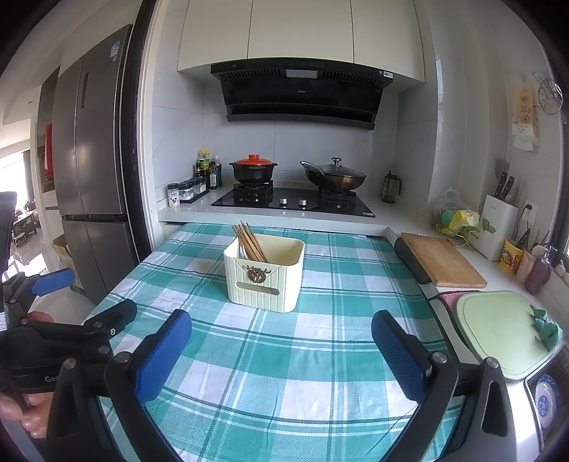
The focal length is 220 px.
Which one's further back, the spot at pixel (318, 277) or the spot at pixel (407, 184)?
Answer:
My answer is the spot at pixel (407, 184).
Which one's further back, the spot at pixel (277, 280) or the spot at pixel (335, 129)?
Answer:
My answer is the spot at pixel (335, 129).
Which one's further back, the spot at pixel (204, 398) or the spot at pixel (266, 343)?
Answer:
My answer is the spot at pixel (266, 343).
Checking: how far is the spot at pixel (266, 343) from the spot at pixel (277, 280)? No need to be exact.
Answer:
13cm or so.
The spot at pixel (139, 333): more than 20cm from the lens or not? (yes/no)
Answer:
Yes.
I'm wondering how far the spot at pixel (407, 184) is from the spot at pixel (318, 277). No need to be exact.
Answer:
That's roughly 85cm.
